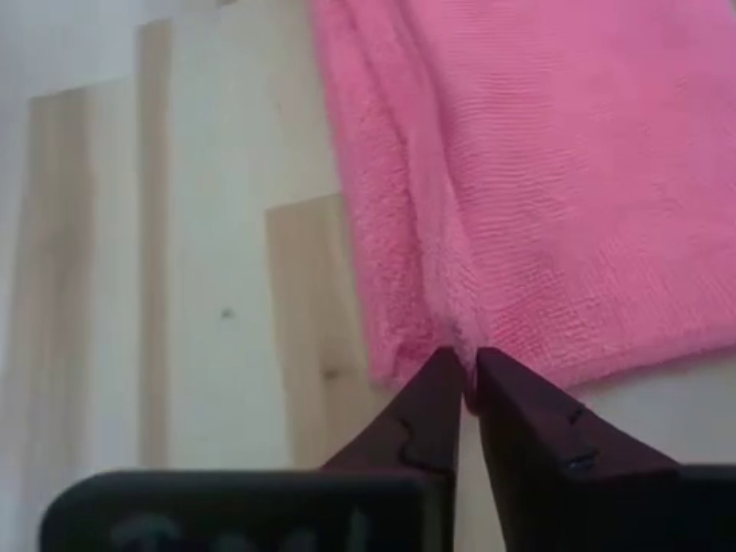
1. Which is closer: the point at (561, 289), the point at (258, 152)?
The point at (561, 289).
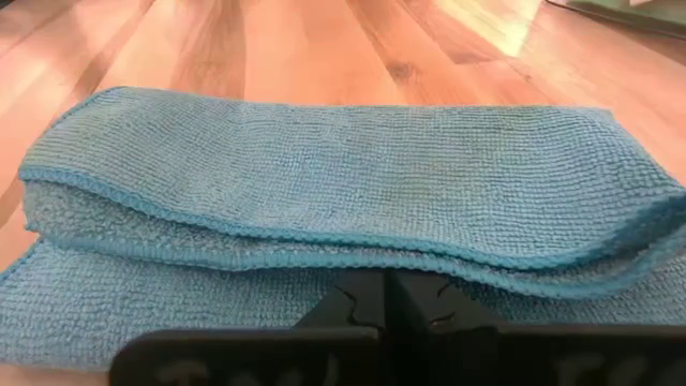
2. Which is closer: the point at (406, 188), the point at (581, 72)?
The point at (406, 188).
